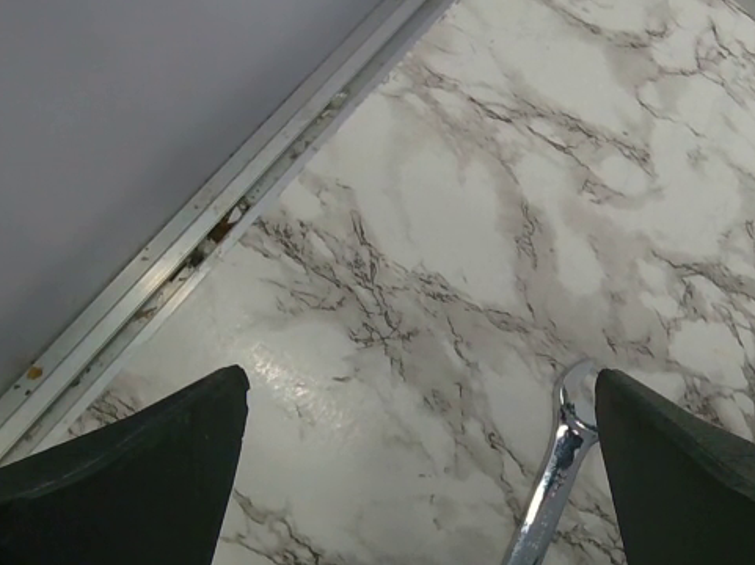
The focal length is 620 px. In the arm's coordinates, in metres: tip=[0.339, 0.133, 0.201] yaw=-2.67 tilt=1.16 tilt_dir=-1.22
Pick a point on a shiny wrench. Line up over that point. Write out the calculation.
Shiny wrench: at (573, 435)
Where the gripper would land: (344, 432)
Error right in the image ≈ 0.129 m
Error up in the image ≈ -0.001 m
Image right, in the arm's axes = (cos(yaw), sin(yaw)) = (cos(-2.67), sin(-2.67)) = (-0.891, -0.454)
Image up, in the arm's axes = (-sin(yaw), cos(yaw)) = (0.454, -0.891)
Move = error right * image right + error up * image up = 0.129 * (-0.891, -0.454) + (-0.001) * (0.454, -0.891) = (-0.115, -0.058) m
New position = tip + move = (0.339, 0.133) + (-0.115, -0.058) = (0.224, 0.075) m
Length of the move = sqrt((-0.115)^2 + (-0.058)^2) = 0.129 m
Lined up to begin with (within 0.02 m)? 0.129 >= 0.02, so no
